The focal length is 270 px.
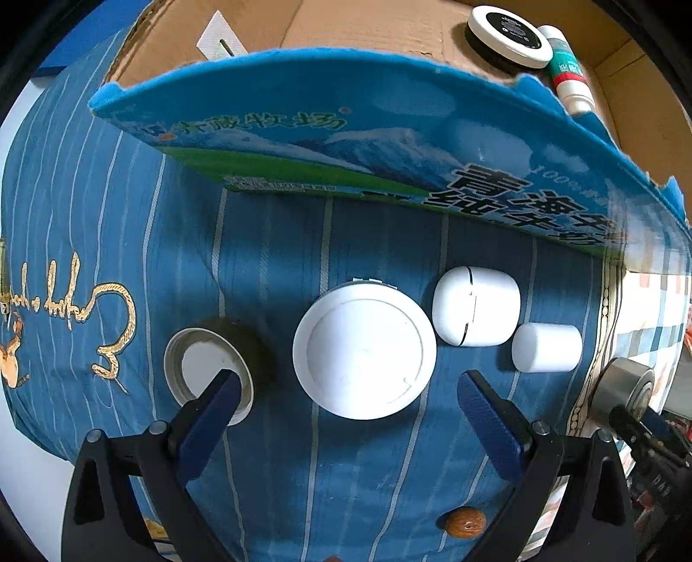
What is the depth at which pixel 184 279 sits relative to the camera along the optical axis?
5.30 inches

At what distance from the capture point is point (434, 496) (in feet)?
0.49

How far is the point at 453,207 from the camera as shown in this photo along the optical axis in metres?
0.11

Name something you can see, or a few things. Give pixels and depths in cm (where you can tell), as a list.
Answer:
- open grey-rimmed jar (208, 372): 13.0 cm
- round white plastic lid (364, 351): 10.4 cm
- blue striped cloth (267, 241): 13.2 cm
- rounded white case (475, 307): 11.9 cm
- small white cylinder (547, 348): 11.5 cm
- black-and-white round tin (510, 37)

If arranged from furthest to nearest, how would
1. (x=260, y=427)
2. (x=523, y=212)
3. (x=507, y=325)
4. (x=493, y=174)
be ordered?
(x=260, y=427) > (x=507, y=325) > (x=523, y=212) > (x=493, y=174)

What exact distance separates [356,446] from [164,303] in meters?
0.15

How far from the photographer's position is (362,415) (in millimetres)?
106

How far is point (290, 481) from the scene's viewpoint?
0.486 feet

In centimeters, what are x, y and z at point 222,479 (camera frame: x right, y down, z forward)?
(-9.6, 14.4, 15.0)

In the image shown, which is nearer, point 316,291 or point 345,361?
point 345,361

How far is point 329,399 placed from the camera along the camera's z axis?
106 millimetres

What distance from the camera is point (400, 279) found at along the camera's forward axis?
5.23 inches

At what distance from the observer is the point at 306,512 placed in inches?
5.99

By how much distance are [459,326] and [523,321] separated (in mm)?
53

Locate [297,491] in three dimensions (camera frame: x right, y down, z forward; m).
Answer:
(-0.036, 0.143, 0.149)

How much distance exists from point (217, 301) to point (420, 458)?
16.0cm

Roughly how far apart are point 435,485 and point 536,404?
93 millimetres

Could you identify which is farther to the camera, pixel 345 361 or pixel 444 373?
pixel 444 373
